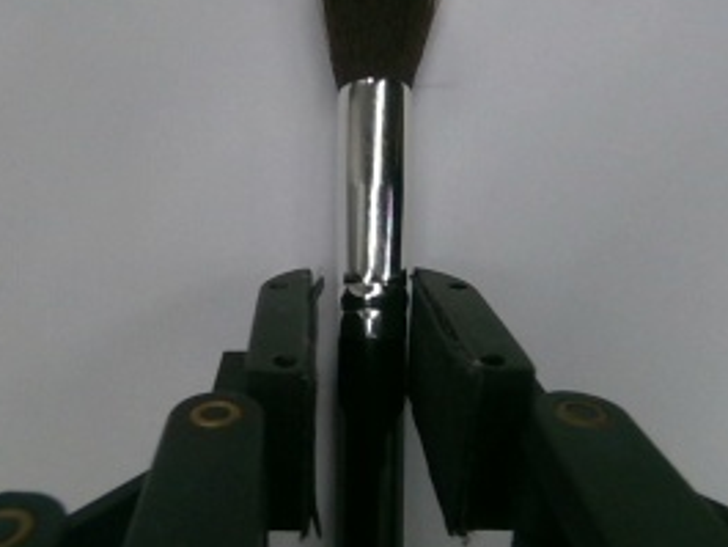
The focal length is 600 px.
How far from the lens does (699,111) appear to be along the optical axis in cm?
12.4

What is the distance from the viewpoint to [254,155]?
115 millimetres

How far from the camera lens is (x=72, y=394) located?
10.6 centimetres

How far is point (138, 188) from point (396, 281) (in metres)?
0.055

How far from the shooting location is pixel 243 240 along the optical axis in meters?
0.113

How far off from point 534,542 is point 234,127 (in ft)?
0.287

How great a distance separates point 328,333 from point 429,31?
6.3 cm

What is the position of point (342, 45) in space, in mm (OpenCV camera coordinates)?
(-4, -39, 103)

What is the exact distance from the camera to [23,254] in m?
0.108

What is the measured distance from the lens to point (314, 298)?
9.4cm

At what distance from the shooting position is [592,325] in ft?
0.382

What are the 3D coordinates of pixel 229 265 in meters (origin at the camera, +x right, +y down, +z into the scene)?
(-0.026, -0.002, 0.112)

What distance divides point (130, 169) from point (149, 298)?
26mm

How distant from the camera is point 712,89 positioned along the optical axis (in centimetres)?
12.5

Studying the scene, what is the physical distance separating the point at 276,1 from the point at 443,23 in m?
0.034

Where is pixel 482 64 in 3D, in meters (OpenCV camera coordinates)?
(0.023, -0.041, 0.121)

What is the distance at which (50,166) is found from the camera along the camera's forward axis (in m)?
0.111

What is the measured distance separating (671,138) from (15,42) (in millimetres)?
132
